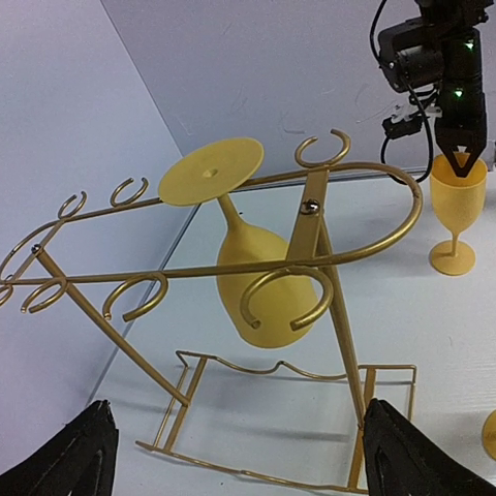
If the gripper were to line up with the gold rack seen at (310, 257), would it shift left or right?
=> right
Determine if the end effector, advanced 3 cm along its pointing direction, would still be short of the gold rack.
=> yes
